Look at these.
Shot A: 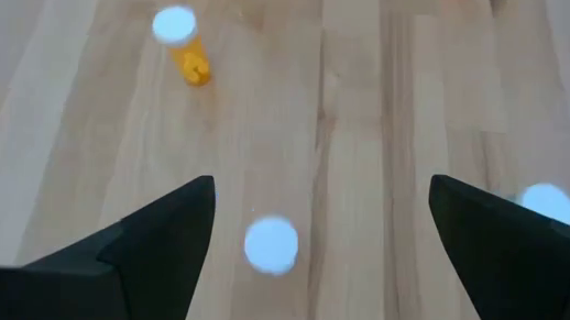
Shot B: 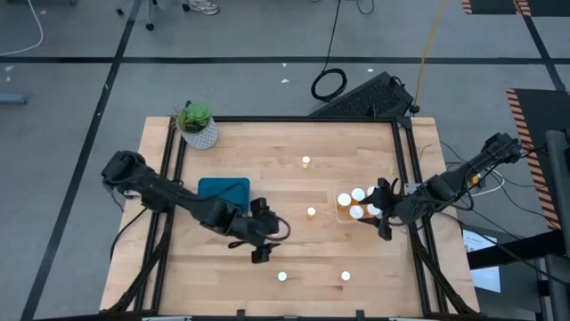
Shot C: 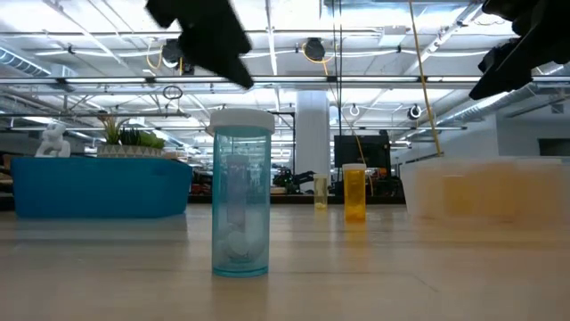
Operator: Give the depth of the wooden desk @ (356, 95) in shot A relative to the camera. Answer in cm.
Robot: The wooden desk @ (356, 95) in shot A has a depth from the camera of 26.4 centimeters.
